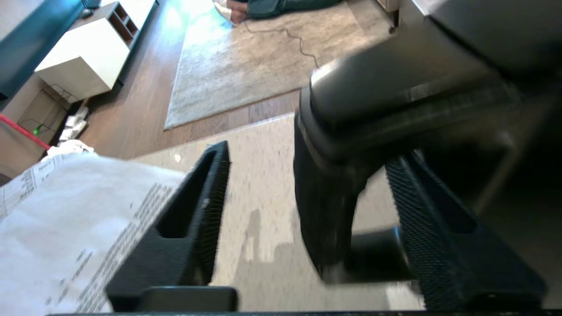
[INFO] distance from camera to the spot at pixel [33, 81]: 206 centimetres
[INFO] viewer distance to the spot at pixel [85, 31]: 224 centimetres
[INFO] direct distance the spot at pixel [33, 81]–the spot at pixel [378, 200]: 269 centimetres
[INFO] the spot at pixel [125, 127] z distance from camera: 200 centimetres
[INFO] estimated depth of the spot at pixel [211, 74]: 209 centimetres
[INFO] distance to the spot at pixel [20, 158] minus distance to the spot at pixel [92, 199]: 146 centimetres
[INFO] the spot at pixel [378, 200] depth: 24 centimetres
